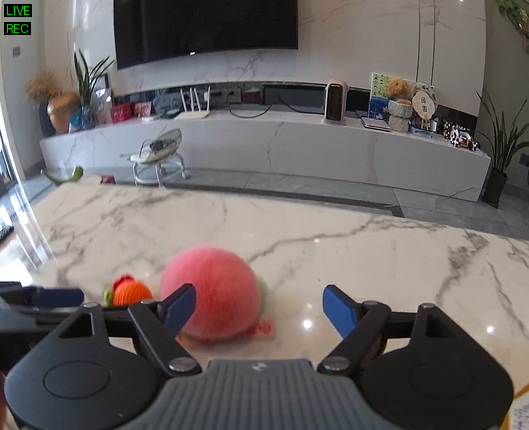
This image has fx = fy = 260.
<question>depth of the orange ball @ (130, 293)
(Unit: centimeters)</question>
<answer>approx. 21.0 centimeters</answer>
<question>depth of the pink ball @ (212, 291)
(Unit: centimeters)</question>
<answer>approx. 17.8 centimeters</answer>
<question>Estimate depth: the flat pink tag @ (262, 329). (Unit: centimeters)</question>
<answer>approx. 22.2 centimeters</answer>
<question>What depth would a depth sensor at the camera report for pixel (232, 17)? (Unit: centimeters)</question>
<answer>approx. 113.0 centimeters</answer>
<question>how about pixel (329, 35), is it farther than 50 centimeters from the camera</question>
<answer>yep</answer>
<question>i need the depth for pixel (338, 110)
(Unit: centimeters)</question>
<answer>approx. 118.0 centimeters</answer>
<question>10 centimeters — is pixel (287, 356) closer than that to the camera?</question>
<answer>nope</answer>
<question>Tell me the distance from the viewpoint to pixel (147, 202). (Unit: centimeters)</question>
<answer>approx. 42.0 centimeters</answer>
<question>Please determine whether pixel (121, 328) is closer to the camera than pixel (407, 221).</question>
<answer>yep</answer>
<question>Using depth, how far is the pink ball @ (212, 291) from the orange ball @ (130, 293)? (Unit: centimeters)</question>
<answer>approx. 9.4 centimeters</answer>
